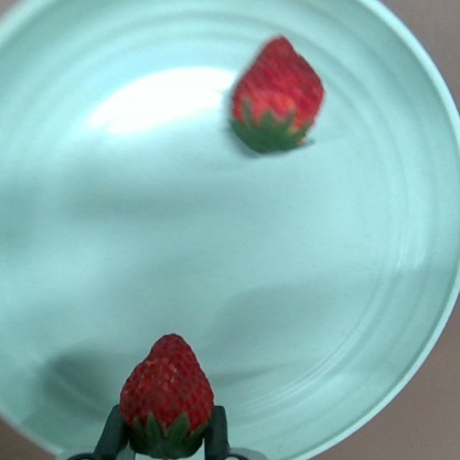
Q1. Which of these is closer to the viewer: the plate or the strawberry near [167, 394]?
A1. The strawberry.

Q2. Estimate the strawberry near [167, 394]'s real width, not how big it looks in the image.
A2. 1.2 inches.

